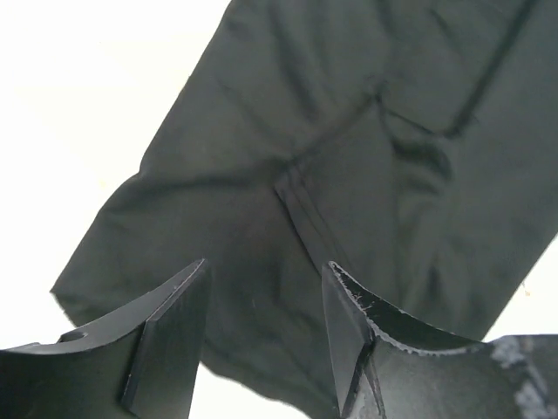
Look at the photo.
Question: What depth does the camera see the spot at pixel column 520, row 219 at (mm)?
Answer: ~215mm.

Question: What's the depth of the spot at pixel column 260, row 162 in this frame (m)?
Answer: ~0.201m.

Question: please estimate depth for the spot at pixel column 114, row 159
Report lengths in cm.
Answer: ~19.7cm.

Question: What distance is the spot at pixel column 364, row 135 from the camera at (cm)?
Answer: ~20.2cm.

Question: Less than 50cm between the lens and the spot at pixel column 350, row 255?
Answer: Yep.

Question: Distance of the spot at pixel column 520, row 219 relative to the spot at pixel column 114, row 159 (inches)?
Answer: ~9.9in.

